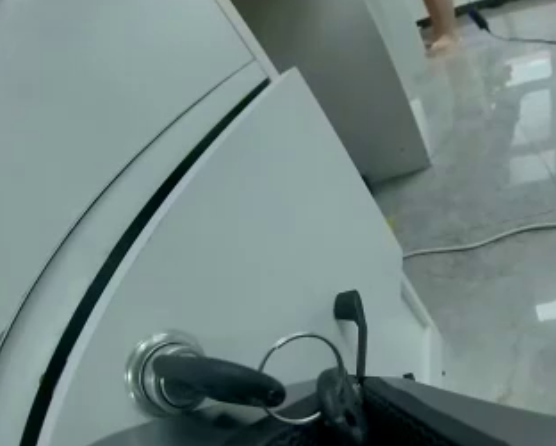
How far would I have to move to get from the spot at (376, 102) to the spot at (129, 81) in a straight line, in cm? 65.5 cm
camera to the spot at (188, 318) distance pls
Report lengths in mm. 94 mm
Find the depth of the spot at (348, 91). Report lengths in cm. 62.3 cm
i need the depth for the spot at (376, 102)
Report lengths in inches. 24.2 in
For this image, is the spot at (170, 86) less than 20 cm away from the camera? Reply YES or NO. YES
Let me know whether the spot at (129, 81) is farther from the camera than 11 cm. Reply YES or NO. NO
